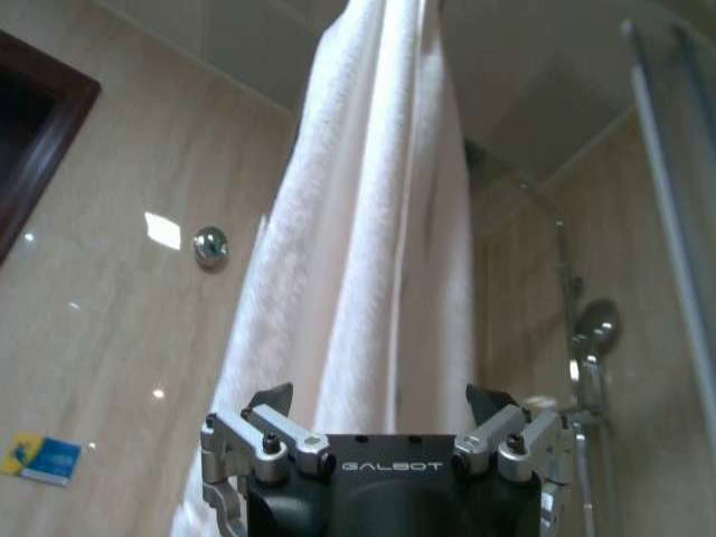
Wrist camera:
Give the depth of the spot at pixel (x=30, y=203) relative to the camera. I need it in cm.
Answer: The camera is 88.7 cm from the spot at pixel (x=30, y=203).
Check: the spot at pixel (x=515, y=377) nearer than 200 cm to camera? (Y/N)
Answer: Y
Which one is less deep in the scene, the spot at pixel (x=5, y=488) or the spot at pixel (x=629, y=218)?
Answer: The spot at pixel (x=5, y=488) is closer.
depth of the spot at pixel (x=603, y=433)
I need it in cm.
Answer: Roughly 87.1 cm.
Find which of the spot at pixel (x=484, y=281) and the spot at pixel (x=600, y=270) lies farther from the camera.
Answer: The spot at pixel (x=484, y=281) is the farther one.
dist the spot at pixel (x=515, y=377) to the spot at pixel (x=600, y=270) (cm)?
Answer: About 36.0 cm, straight-line.
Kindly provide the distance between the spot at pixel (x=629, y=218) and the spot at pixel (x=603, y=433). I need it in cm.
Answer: Straight line: 44.2 cm.
